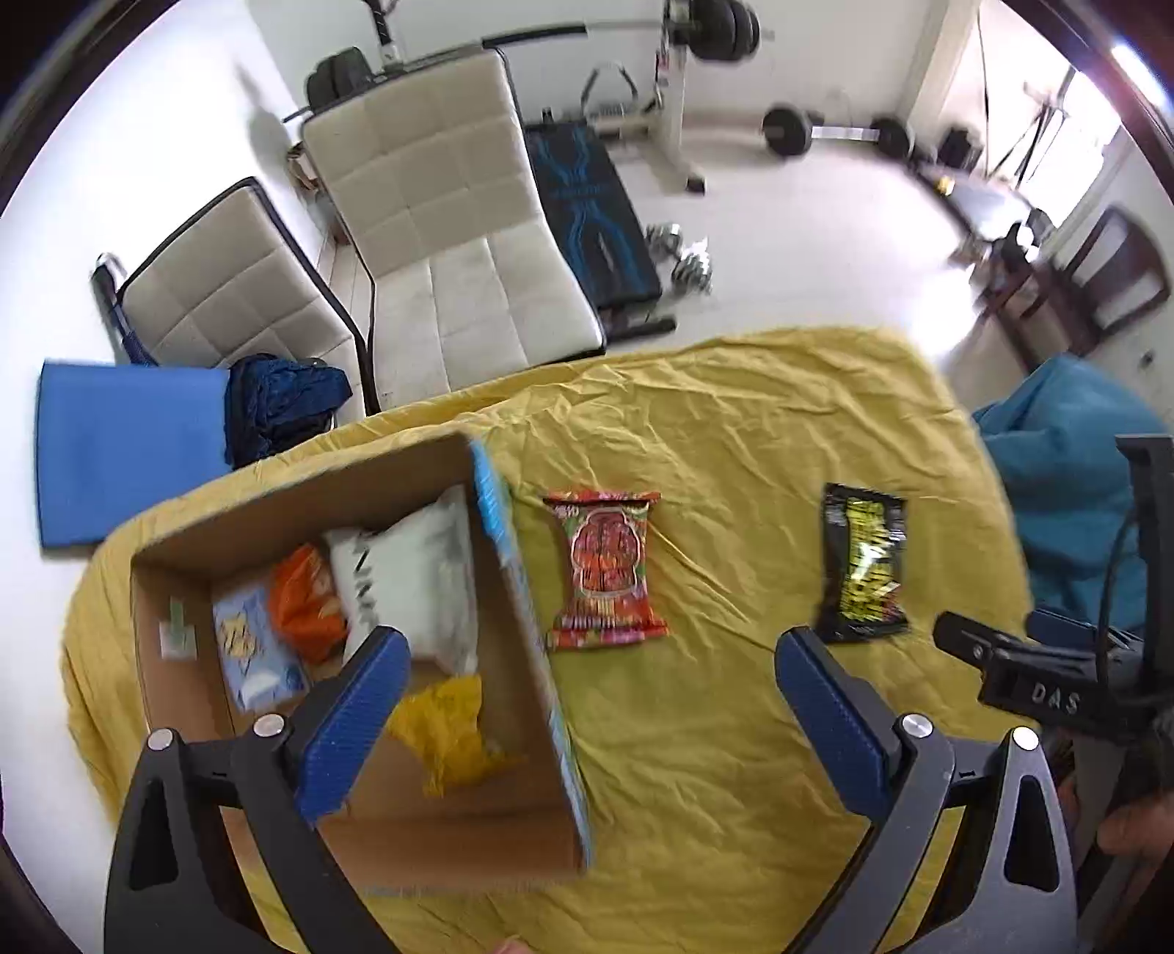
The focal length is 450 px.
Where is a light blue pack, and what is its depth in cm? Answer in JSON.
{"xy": [253, 649], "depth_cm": 26.0}
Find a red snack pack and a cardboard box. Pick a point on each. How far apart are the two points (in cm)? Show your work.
Red snack pack: pixel (604, 573), depth ≈ 28.7 cm
Cardboard box: pixel (529, 646), depth ≈ 20.0 cm
Gap in the image plane ≈ 4.3 cm
Depth gap = 28.7 − 20.0 = 8.7 cm
Distance = √(gap in the image plane² + depth gap²) = √(4.3² + 8.7²) = 9.7 cm
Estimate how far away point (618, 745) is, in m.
0.277
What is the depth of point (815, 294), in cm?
119.4
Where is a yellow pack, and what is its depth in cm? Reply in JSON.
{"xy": [447, 726], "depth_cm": 24.3}
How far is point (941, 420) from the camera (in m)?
0.317
